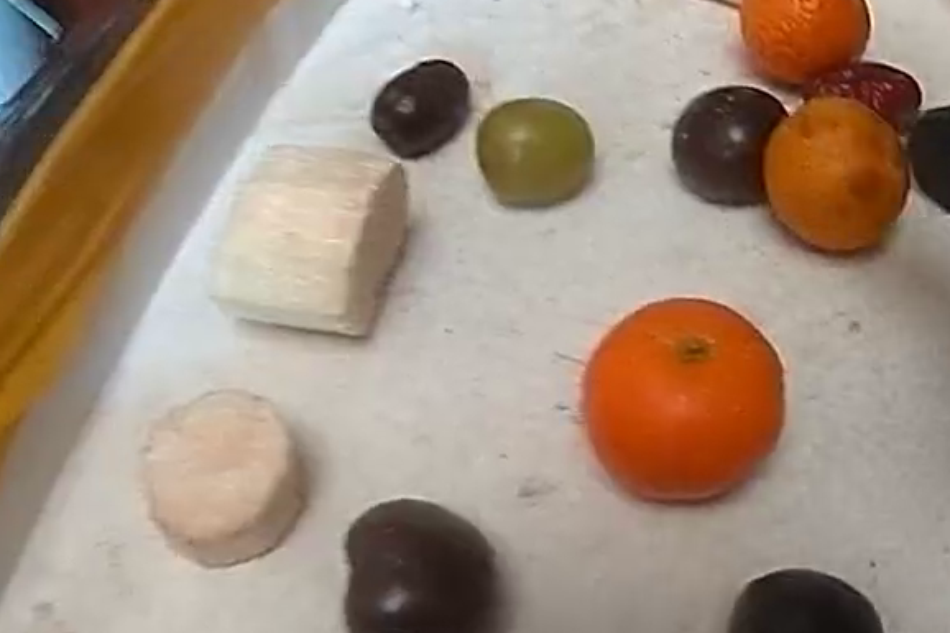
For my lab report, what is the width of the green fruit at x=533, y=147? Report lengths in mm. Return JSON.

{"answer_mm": 26}

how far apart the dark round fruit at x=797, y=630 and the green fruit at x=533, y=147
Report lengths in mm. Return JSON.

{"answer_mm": 120}

